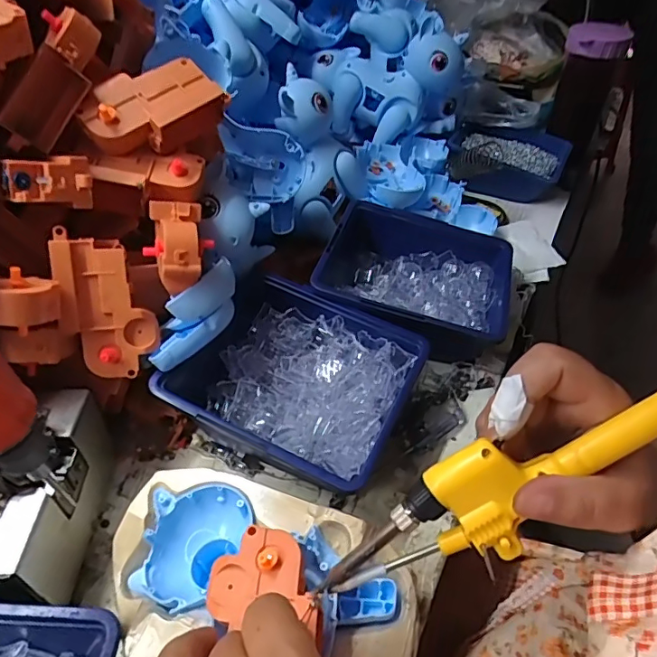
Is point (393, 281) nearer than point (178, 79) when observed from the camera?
No

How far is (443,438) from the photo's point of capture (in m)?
0.396

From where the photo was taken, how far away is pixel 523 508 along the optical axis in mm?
204

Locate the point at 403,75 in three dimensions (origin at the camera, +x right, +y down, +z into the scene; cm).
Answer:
(9.0, -30.2, 60.2)

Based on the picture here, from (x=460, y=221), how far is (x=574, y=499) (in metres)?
0.411

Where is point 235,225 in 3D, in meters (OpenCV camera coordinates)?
(-0.073, -0.081, 0.401)

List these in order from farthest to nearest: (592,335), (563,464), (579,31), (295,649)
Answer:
(592,335), (579,31), (563,464), (295,649)

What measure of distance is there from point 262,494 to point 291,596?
79 millimetres

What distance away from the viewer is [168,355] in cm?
34.5

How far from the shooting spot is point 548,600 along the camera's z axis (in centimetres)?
32.3

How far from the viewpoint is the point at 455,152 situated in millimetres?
614

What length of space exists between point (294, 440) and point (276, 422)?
2.1cm

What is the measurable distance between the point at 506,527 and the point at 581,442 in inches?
2.00

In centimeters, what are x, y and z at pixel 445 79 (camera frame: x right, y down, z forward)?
(13.7, -29.1, 59.0)

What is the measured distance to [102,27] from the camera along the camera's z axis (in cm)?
38.1

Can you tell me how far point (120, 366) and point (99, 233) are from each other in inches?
4.35

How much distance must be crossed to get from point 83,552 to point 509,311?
39.7 cm

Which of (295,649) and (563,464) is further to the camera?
(563,464)

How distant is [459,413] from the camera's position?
40.6cm

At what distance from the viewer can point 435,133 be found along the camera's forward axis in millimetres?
642

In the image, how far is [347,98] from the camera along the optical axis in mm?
616

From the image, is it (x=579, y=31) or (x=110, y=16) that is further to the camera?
(x=579, y=31)

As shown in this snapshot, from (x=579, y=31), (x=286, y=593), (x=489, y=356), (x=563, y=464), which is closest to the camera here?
(x=563, y=464)
